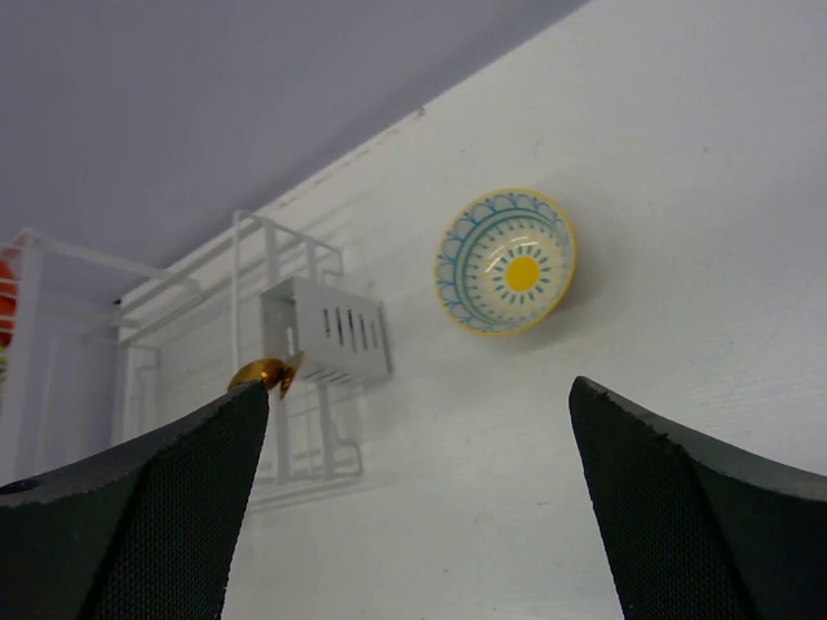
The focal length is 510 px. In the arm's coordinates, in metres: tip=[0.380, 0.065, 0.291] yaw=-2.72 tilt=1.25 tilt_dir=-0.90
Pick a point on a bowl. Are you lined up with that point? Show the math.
Bowl: at (507, 257)
Going straight down, the gripper lands at: (653, 432)
Offset right in the picture: about -0.100 m
Offset up in the picture: about 0.154 m
Picture right, in the arm's axes = (cos(yaw), sin(yaw)) = (cos(-2.72), sin(-2.72)) = (-0.912, -0.409)
Picture up, in the arm's axes = (-sin(yaw), cos(yaw)) = (0.409, -0.912)
Move = offset right * picture right + offset up * picture up = -0.100 * (-0.912, -0.409) + 0.154 * (0.409, -0.912) = (0.154, -0.100) m
Target = tip + move = (0.380, 0.065) + (0.154, -0.100) = (0.534, -0.035) m
Distance to move = sqrt(0.154^2 + (-0.100)^2) = 0.184 m
Lined up (within 0.02 m)? 0.184 >= 0.02, so no
